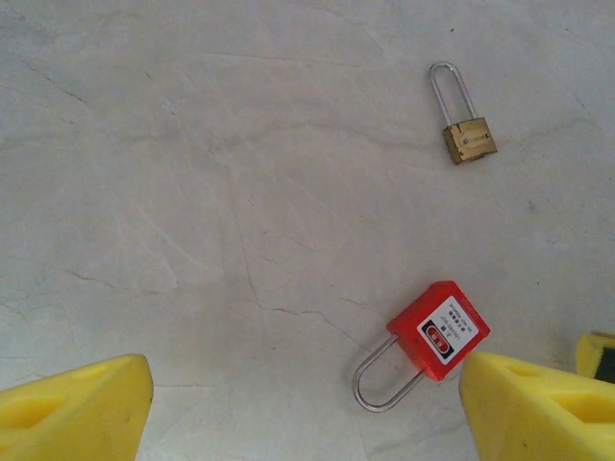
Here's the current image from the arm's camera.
please estimate depth for the red padlock at (x=438, y=328)
Tell me briefly.
8.4 inches, roughly.
Give the depth of the brass padlock at (x=468, y=138) relative to the camera. Tell me briefly.
9.7 inches, roughly.
gripper axis vs the red padlock at (x=438, y=328): inside 2 inches? (Y/N)
N
Relative to where the hand is now, is the brass padlock at (x=468, y=138) left or right? Tell me briefly.
Confirmed: right.
